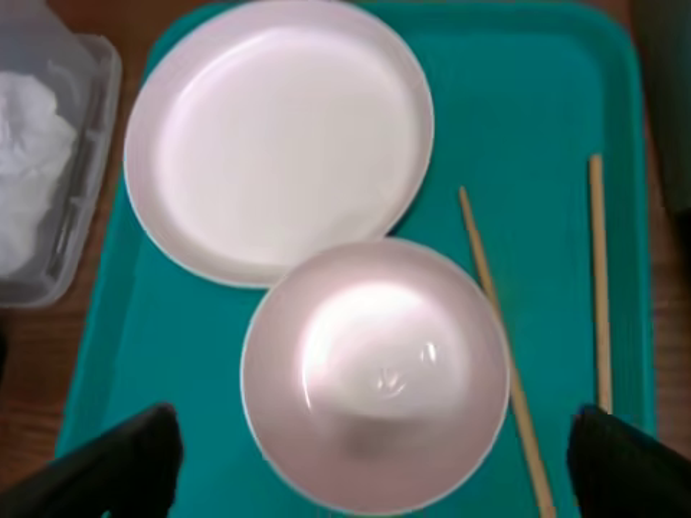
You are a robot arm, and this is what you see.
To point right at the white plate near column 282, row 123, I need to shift 58 millimeters to the left and 26 millimeters up.
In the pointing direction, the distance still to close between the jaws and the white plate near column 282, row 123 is 232 millimeters.
